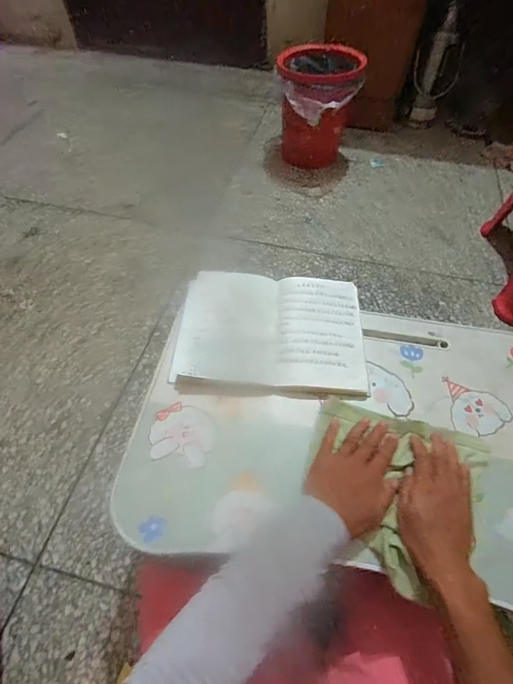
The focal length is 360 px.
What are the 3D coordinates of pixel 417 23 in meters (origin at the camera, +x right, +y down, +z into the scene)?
(0.488, -0.964, 1.081)

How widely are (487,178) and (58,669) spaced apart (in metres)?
1.606

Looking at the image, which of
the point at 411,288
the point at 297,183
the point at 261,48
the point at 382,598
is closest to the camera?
the point at 382,598

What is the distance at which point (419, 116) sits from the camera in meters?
1.250

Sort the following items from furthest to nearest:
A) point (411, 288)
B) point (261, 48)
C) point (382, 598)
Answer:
point (261, 48)
point (411, 288)
point (382, 598)

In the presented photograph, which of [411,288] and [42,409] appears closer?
[42,409]

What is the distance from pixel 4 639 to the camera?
20.85 inches

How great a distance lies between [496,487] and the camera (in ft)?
1.452

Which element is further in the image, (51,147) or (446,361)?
(51,147)

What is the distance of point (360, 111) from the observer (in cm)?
116.0

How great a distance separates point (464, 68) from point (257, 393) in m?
1.311

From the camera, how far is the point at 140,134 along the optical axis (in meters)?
1.274

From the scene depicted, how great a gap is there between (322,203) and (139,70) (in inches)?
41.24

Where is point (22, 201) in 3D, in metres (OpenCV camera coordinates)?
(-0.690, -0.414, 1.052)

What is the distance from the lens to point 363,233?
103.4 cm

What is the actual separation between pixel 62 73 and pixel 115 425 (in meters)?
1.545

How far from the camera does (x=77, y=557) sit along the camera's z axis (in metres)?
0.596

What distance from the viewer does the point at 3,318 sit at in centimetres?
85.5

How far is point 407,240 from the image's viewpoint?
101.3 centimetres

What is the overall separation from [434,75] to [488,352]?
1.080 m

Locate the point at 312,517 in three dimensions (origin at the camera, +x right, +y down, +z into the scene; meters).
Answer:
(0.066, 0.208, 0.424)

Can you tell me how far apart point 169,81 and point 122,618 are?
171.8cm

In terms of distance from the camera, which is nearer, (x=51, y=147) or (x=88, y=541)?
(x=88, y=541)
